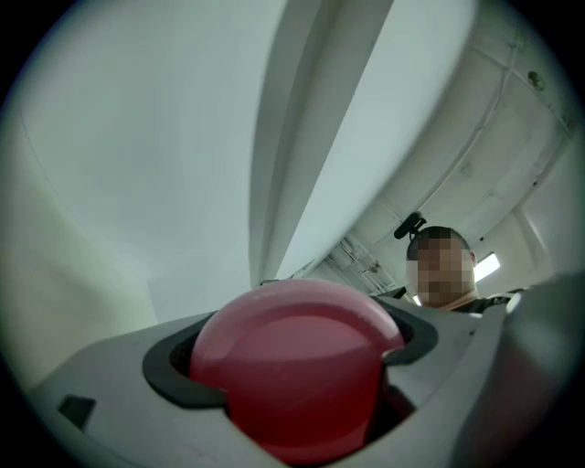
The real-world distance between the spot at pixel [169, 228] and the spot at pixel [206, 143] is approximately 30.6 centimeters.
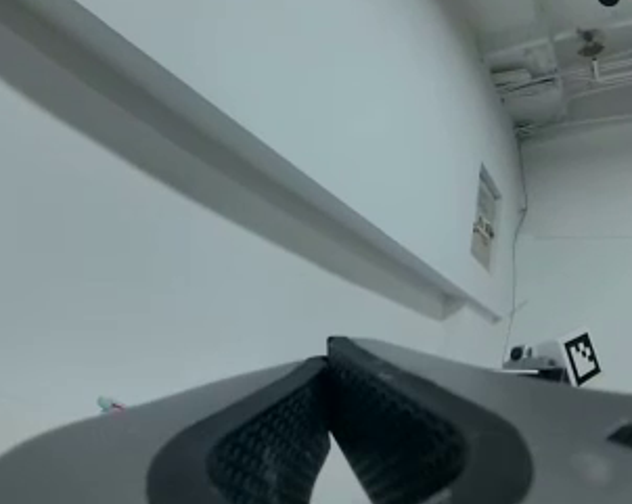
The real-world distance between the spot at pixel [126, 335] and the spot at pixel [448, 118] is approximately 151.8 centimeters.
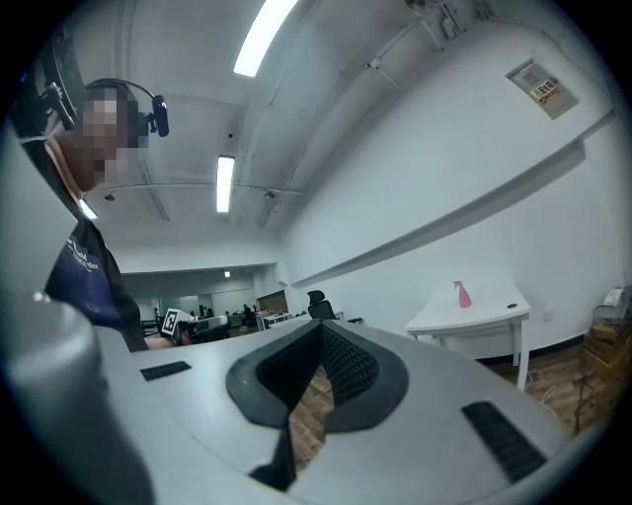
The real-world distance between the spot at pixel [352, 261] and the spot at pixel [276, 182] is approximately 211.1 centimeters.
